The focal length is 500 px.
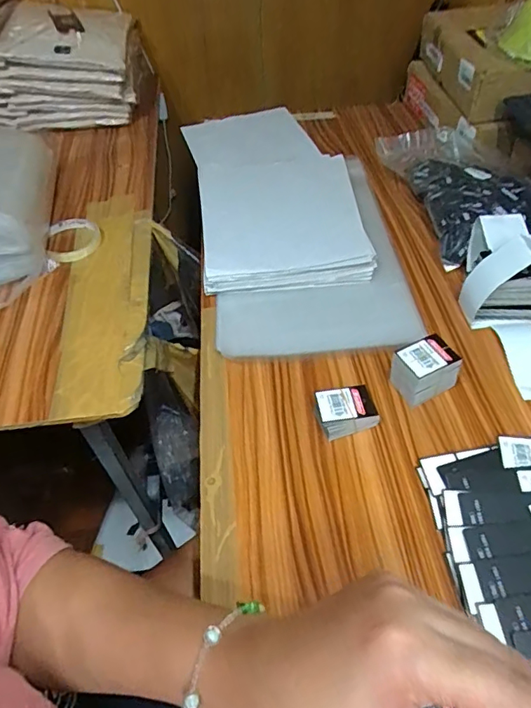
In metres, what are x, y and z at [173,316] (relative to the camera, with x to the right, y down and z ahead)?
(-0.157, -0.065, 0.851)

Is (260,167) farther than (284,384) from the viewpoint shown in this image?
Yes

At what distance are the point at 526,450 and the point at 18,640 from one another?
41.1 cm

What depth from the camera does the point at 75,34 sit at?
0.88 m

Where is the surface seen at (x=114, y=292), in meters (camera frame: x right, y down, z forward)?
(-0.193, -0.078, 0.632)

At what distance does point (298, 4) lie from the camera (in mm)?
1117

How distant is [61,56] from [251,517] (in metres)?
0.86

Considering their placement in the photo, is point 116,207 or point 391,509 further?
point 116,207

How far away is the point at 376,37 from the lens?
1168mm

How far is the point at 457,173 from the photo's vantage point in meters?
0.65

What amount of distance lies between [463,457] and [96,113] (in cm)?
87.5

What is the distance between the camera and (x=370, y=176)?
0.78 metres

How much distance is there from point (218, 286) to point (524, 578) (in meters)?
0.42

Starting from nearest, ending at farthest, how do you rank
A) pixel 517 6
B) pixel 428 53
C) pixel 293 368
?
pixel 293 368 → pixel 517 6 → pixel 428 53

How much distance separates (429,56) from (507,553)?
0.81 metres

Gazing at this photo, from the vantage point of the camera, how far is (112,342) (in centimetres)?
56.4

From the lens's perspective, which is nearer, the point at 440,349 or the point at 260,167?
the point at 440,349

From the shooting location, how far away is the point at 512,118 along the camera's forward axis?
0.72 metres

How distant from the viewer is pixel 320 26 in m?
1.15

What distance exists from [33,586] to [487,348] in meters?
0.47

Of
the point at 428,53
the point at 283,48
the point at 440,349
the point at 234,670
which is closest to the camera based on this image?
the point at 234,670

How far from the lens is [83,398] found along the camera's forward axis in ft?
1.72

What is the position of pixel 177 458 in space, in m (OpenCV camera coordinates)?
(-0.124, 0.147, 0.698)
